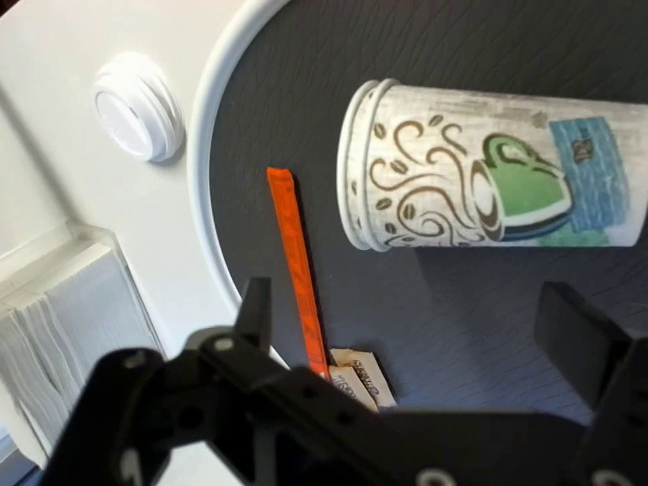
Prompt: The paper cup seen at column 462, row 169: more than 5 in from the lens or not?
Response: yep

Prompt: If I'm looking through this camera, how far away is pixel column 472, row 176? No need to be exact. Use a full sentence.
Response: Looking through the camera, pixel column 472, row 176 is about 8 in away.

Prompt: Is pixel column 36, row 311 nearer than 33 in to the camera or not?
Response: yep

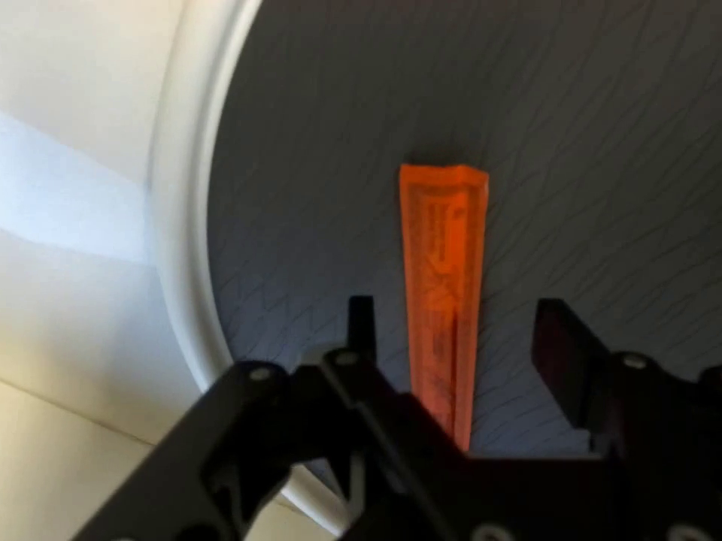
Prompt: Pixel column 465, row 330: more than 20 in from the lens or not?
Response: nope

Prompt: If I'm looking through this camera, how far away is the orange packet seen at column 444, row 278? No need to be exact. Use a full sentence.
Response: Looking through the camera, the orange packet seen at column 444, row 278 is about 7 in away.

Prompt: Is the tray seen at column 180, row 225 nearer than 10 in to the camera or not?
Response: yep

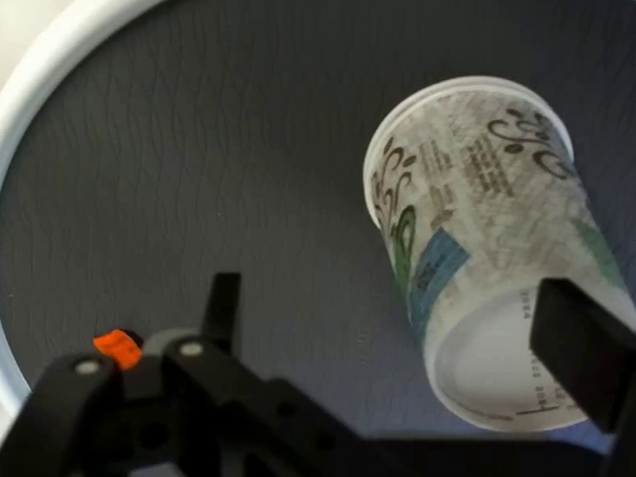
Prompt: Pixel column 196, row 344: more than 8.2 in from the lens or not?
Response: nope

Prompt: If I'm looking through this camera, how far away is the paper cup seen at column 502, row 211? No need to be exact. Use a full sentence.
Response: Looking through the camera, the paper cup seen at column 502, row 211 is about 7 in away.

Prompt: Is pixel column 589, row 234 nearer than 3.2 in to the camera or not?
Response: nope

